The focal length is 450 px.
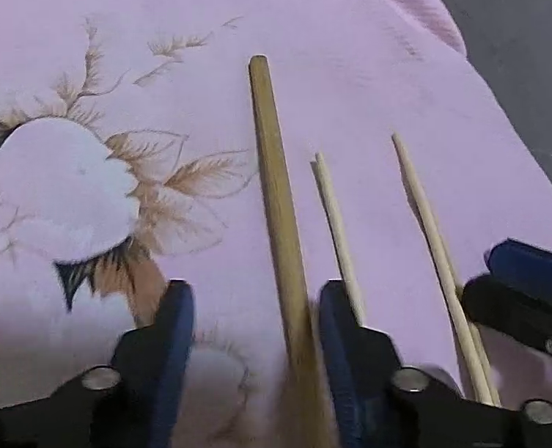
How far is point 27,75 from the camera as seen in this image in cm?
13.7

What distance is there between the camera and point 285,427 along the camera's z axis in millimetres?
119

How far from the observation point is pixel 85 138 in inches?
5.33

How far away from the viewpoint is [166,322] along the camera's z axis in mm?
102

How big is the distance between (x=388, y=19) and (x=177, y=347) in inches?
8.74

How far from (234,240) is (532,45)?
2.519ft

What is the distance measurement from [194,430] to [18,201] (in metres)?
0.081

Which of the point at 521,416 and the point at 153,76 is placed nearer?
the point at 521,416

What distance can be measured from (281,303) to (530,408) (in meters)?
0.082

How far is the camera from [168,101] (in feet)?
0.518

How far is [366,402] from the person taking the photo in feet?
0.265

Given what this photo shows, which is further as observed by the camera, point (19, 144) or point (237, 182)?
point (237, 182)

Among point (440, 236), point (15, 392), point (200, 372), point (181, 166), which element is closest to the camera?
point (15, 392)

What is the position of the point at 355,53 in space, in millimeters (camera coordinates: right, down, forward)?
(41, -86, 214)

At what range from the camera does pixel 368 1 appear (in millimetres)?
241

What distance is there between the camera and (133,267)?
12.4 centimetres

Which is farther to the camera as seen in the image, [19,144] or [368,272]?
[368,272]

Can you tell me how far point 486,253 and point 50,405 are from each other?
172 millimetres

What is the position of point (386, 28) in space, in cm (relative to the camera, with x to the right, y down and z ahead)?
(6.5, -11.0, 23.4)

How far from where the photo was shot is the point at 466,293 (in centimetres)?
15.8

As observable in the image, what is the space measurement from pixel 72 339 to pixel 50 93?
8.5 centimetres

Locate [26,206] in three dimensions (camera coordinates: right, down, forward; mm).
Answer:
(-72, -4, 116)

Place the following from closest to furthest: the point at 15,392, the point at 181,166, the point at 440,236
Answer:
the point at 15,392
the point at 181,166
the point at 440,236
